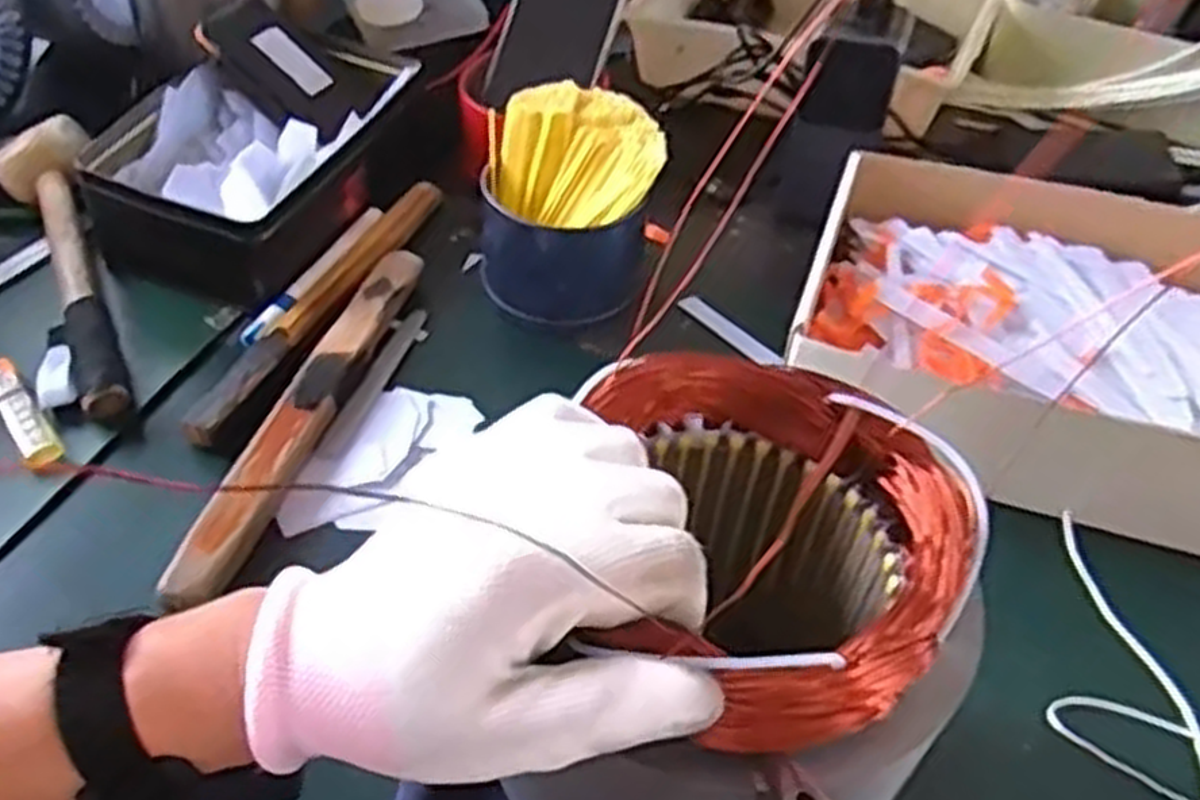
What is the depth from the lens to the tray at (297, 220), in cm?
68.4
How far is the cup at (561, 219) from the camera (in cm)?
62.7
